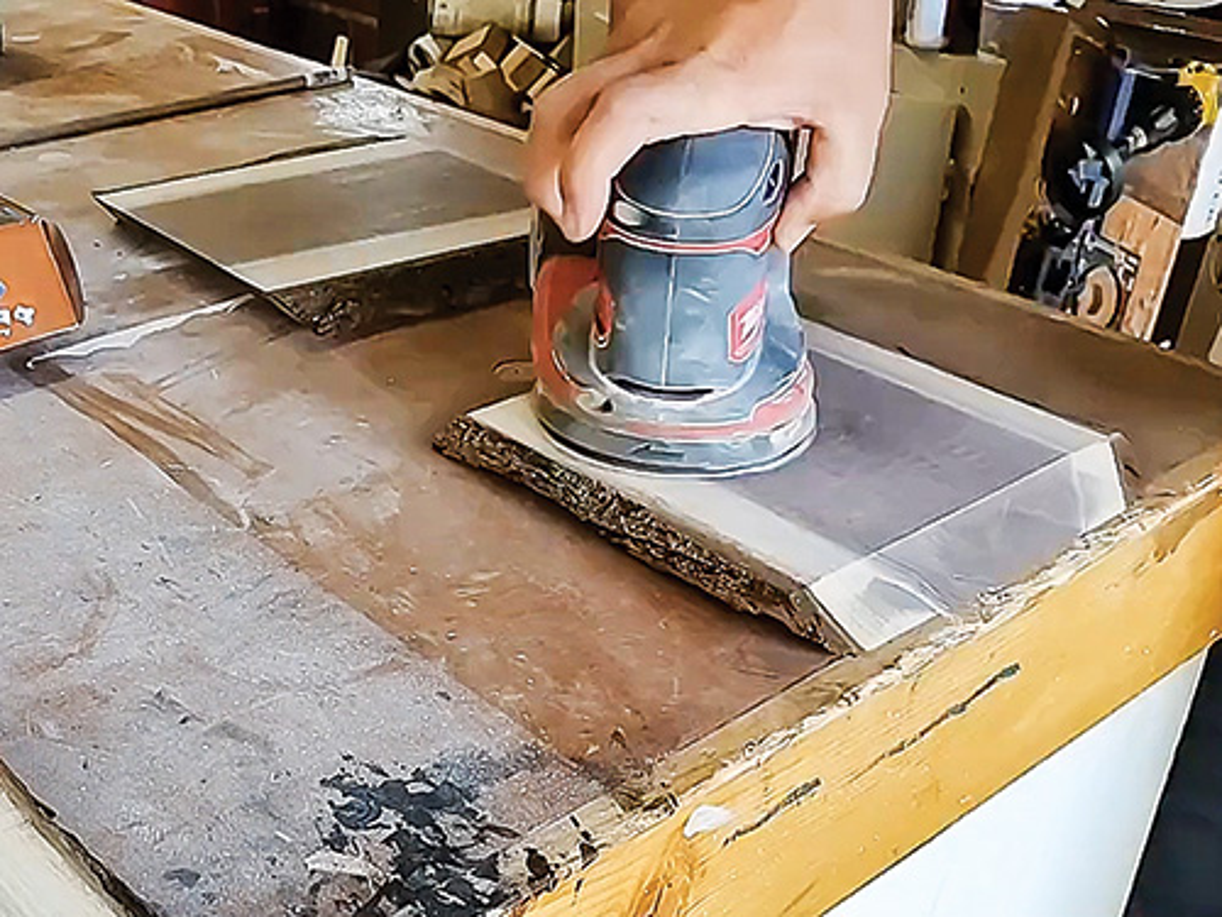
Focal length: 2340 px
* **the wooden board at (x=844, y=500) z distance from camera:** 97.3 centimeters
* **dist the surface at (x=8, y=275) to the wooden board at (x=844, y=500):** 39.0 centimeters
* **depth of the orbital sander at (x=678, y=316):** 97.0 centimeters
* **the surface at (x=1061, y=588) distance from viewpoint:** 95.0 centimeters
* **the surface at (x=1179, y=551) depth:** 102.5 centimeters
* **range the orbital sander at (x=678, y=316) to the surface at (x=712, y=497):** 7.7 centimeters
* **the surface at (x=1179, y=551) → the surface at (x=1061, y=588) length:** 10.1 centimeters
